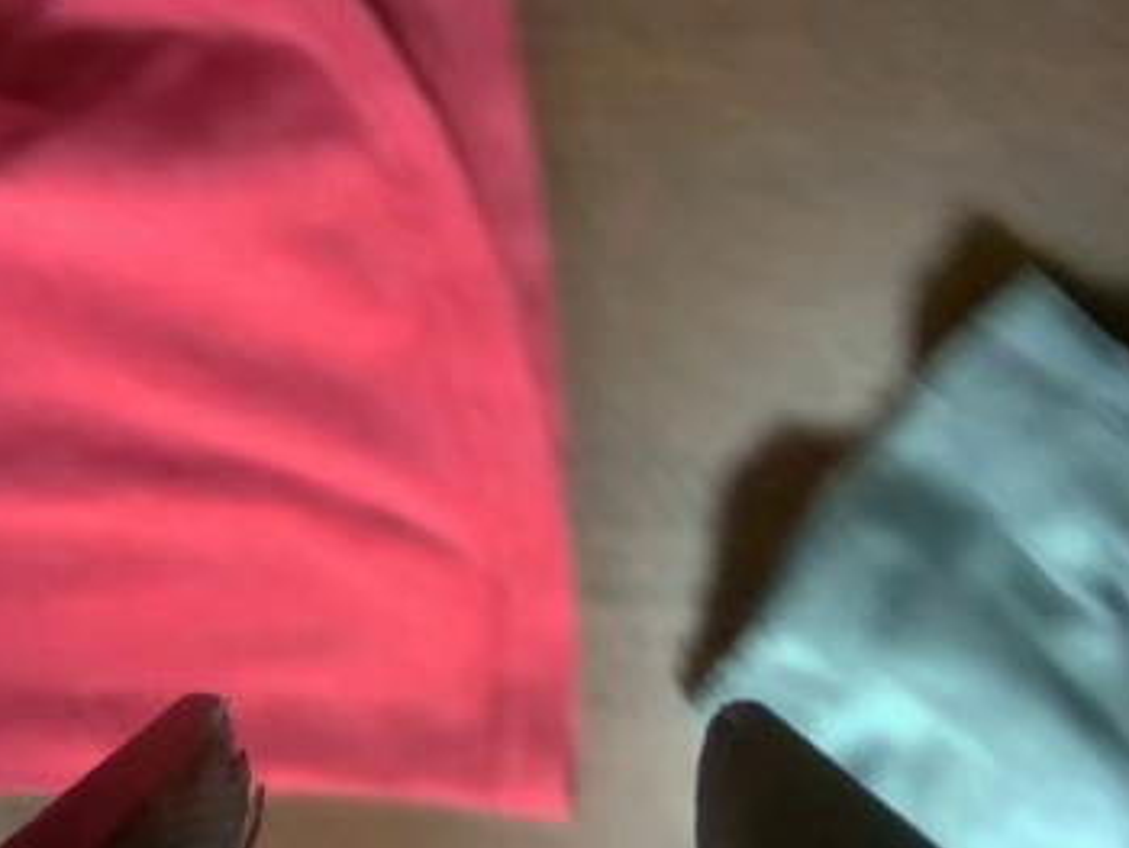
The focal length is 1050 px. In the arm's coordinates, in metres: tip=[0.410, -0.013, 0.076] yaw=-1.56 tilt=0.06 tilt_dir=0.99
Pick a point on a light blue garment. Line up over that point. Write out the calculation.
Light blue garment: at (1053, 643)
Going straight down, the gripper lands at: (494, 378)
Error right in the image ≈ 0.088 m
Error up in the image ≈ -0.032 m
Image right, in the arm's axes = (cos(yaw), sin(yaw)) = (cos(-1.56), sin(-1.56)) = (0.011, -1.000)
Image up, in the arm's axes = (-sin(yaw), cos(yaw)) = (1.000, 0.011)
Move = error right × image right + error up × image up = 0.088 × (0.011, -1.000) + (-0.032) × (1.000, 0.011) = (-0.031, -0.088) m
New position = tip + move = (0.410, -0.013) + (-0.031, -0.088) = (0.379, -0.101) m
Length of the move = √((-0.031)² + (-0.088)²) = 0.093 m
Lined up before moving (within 0.02 m)? 0.093 ≥ 0.02, so no
